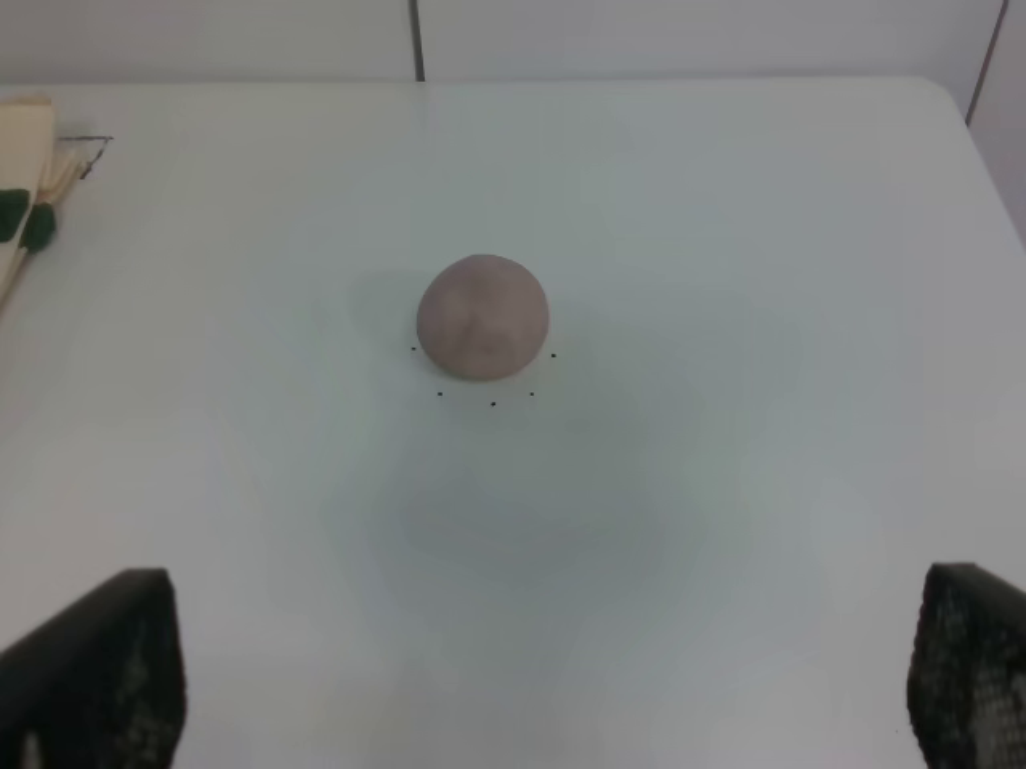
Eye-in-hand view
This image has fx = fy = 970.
- the peach est. width (mm): 66
- the peach z distance from camera (mm): 471
